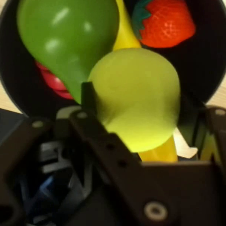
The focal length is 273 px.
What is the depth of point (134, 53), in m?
0.158
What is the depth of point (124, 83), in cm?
15.0
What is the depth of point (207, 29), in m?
0.235
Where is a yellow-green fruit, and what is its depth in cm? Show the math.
Position in the image: (135, 92)
Endpoints: (127, 48), (150, 150)
Size in the image = √((150 - 127)² + (150 - 48)²) = 105 px
Actual size ≈ 6.1 cm
Depth = focal length × actual size / size in the image = 273 × 6.1 / 105 = 15.9 cm
